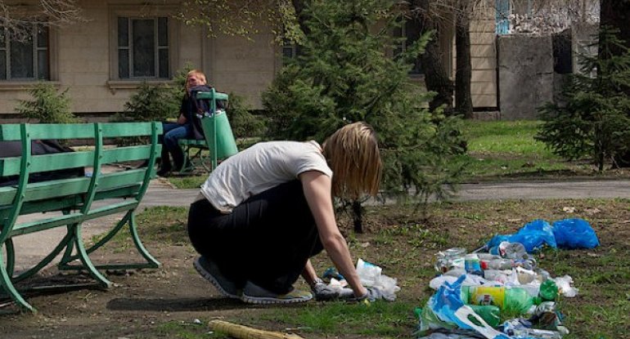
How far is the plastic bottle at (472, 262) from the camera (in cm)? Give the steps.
Opposite edges: (473, 253), (473, 274)
Actual span ≈ 12.1 cm
Apparent span = 274 − 253 = 21 px
Focal length ≈ 1110 px
Depth = focal length × actual span ÷ apparent span = 1110 × 12.1 ÷ 21 = 639.6 cm
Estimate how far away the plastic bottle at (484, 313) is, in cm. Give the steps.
Opposite edges: (471, 305), (495, 327)
Actual span ≈ 15.1 cm
Apparent span = √((495 − 471)² + (327 − 305)²) = 33 px
Depth = focal length × actual span ÷ apparent span = 1110 × 15.1 ÷ 33 = 507.9 cm
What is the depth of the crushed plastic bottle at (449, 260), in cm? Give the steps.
Opposite edges: (434, 262), (466, 253)
Actual span ≈ 21.0 cm
Apparent span = √((466 − 434)² + (262 − 253)²) = 33 px
Depth = focal length × actual span ÷ apparent span = 1110 × 21.0 ÷ 33 = 706.4 cm
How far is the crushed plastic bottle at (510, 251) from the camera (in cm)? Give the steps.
Opposite edges: (496, 249), (527, 252)
Actual span ≈ 19.9 cm
Apparent span = √((527 − 496)² + (252 − 249)²) = 31 px
Depth = focal length × actual span ÷ apparent span = 1110 × 19.9 ÷ 31 = 712.5 cm
